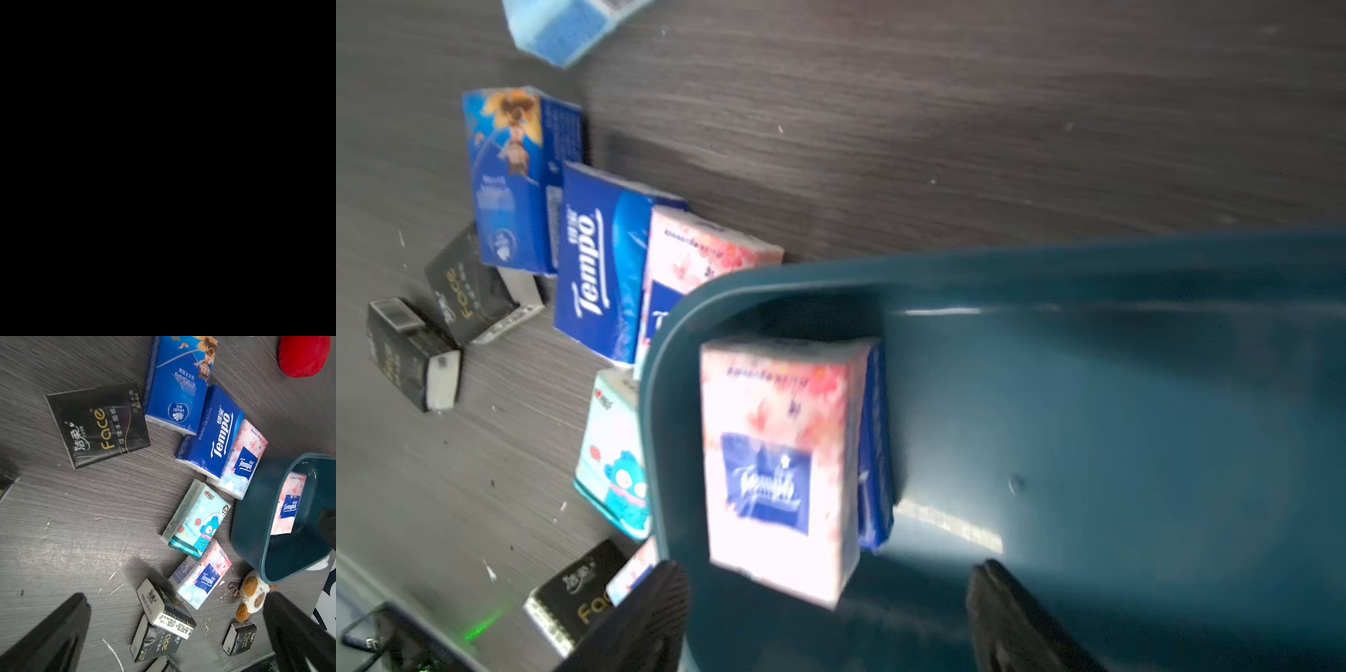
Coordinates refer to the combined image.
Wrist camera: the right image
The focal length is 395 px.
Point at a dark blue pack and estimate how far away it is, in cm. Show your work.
Location: (874, 454)
Edges: (876, 346), (876, 548)
Size in the image = 548 − 346 = 202 px
Real size ≈ 7.4 cm
Distance = focal length × real size ÷ size in the image = 395 × 7.4 ÷ 202 = 14.5 cm
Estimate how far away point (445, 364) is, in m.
0.268
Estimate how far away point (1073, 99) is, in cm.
12.6
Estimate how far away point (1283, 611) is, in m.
0.128
